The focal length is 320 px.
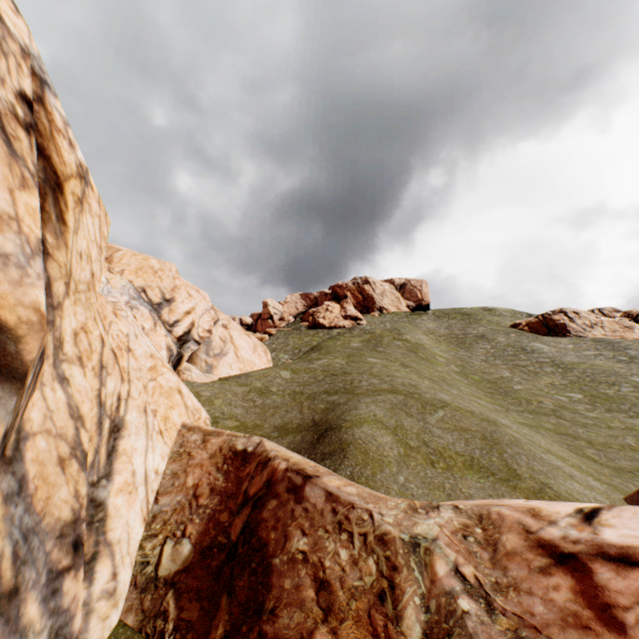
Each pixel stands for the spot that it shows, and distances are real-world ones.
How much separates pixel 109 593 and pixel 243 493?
2.92 m

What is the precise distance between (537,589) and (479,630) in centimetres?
104

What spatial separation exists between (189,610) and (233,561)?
1.00m

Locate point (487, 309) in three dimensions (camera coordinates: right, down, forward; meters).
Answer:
(39.49, -2.46, 75.00)

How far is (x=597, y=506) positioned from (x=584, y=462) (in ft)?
26.1

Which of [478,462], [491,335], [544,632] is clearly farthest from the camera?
[491,335]

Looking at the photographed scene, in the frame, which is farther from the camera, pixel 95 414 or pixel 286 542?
pixel 95 414

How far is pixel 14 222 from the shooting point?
11.0 ft

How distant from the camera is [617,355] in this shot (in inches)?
1331

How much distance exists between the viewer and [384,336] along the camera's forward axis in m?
33.9

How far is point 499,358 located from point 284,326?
47.4 metres

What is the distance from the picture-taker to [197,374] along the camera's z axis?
18.5 meters

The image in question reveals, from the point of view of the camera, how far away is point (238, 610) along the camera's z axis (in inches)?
207

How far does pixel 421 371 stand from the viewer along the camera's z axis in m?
22.5

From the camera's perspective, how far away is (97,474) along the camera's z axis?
6746 millimetres

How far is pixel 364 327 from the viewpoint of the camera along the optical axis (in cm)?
6450

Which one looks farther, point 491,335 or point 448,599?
point 491,335

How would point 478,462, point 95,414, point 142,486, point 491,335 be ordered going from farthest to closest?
point 491,335 → point 478,462 → point 142,486 → point 95,414

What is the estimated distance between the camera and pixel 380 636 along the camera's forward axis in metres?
4.43

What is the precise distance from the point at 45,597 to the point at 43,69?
7.76 meters

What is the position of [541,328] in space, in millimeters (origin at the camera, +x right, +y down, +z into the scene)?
(36417, 1555, 52375)

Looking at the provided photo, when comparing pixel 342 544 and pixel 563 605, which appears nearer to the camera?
pixel 563 605

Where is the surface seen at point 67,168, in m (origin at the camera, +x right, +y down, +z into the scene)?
(-4.65, -2.79, 5.89)
